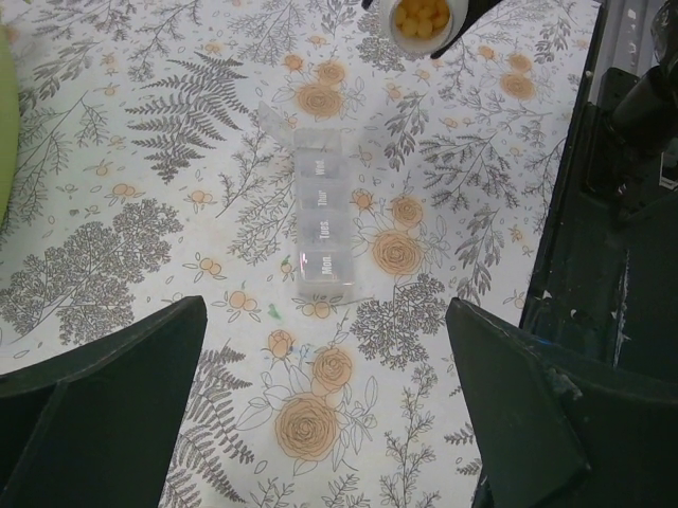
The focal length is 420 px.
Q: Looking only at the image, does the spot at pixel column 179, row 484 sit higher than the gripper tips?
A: no
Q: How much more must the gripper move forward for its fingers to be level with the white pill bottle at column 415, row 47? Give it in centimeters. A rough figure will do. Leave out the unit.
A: 16
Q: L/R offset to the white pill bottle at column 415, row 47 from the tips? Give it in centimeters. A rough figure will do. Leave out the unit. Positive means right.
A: +5
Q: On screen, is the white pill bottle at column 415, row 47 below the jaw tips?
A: no
